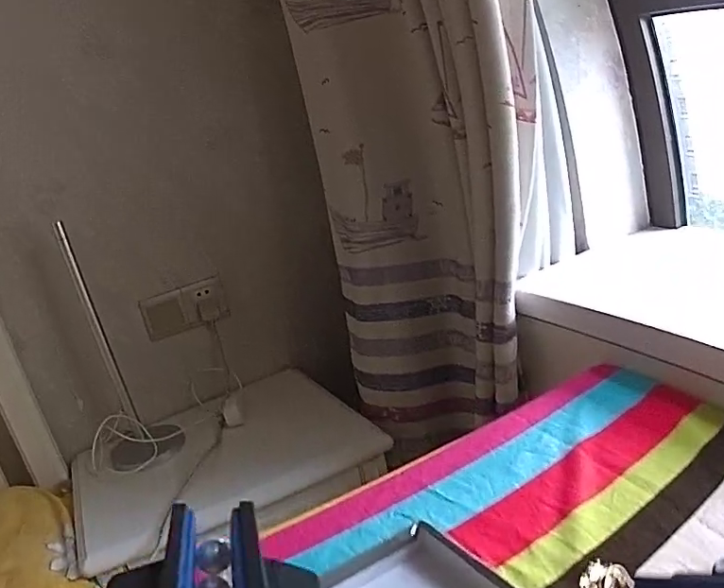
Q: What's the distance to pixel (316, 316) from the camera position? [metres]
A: 1.280
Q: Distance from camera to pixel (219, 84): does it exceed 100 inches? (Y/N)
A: N
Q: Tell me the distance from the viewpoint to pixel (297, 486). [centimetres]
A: 83.8
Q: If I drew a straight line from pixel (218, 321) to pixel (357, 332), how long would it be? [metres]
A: 0.322
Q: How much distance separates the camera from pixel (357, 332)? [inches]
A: 40.2
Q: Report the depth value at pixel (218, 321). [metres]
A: 1.170
